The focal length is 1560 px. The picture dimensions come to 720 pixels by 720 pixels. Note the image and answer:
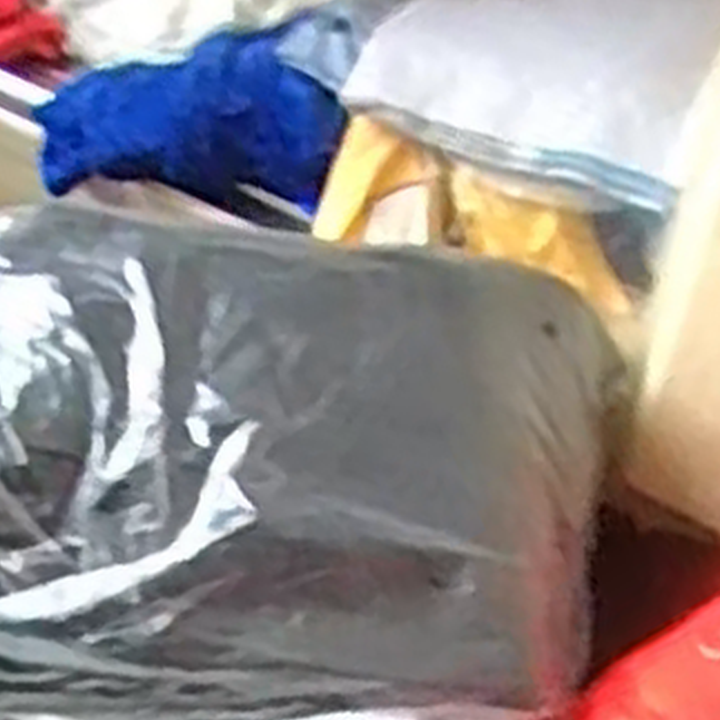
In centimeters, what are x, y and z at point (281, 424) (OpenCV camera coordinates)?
(-2.6, 2.2, 51.7)

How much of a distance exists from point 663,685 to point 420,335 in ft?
0.483

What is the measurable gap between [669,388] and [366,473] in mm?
138

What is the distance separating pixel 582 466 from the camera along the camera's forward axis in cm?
54.6

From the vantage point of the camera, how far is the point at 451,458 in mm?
528

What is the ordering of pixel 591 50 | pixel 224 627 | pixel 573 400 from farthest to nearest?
pixel 591 50 > pixel 573 400 > pixel 224 627

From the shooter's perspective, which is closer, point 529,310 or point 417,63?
point 529,310

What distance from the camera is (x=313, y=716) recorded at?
49.0 centimetres

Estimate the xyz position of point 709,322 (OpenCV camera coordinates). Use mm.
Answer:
(126, -14, 563)

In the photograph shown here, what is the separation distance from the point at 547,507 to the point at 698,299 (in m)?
0.098

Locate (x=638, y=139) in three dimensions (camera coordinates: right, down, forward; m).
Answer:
(0.114, -0.091, 0.644)

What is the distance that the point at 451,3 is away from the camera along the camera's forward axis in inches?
26.54

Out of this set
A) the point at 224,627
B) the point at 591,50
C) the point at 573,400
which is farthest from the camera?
the point at 591,50

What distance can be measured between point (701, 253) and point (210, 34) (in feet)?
0.834

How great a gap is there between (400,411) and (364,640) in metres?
0.084

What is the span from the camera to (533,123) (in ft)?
2.105

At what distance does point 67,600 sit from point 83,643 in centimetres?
1.5

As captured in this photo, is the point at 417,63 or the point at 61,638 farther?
the point at 417,63

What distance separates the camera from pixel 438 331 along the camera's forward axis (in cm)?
56.1

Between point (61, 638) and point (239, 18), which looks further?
point (239, 18)

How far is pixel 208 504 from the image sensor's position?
49.6cm

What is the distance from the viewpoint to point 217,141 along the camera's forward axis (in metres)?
0.681

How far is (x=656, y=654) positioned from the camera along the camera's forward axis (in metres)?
0.515
